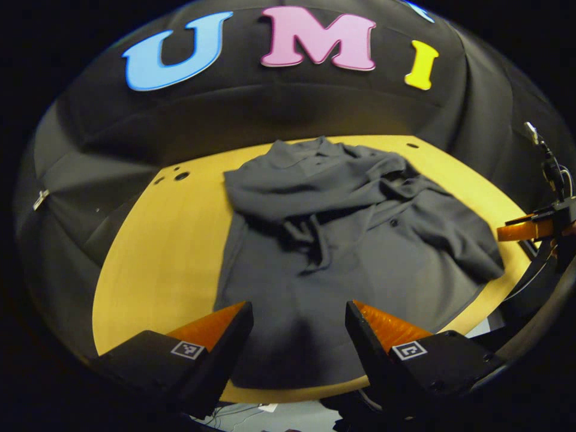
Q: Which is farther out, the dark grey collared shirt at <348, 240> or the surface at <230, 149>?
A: the surface at <230, 149>
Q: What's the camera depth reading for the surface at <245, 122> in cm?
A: 52.9 centimeters
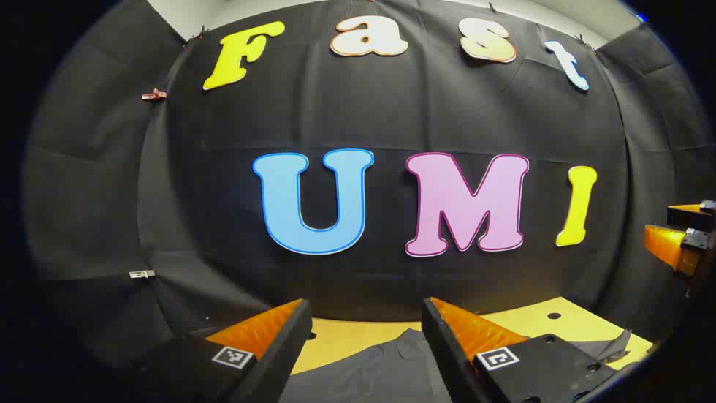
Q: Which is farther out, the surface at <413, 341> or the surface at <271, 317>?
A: the surface at <413, 341>
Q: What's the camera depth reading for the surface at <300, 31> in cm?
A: 57.9 centimeters
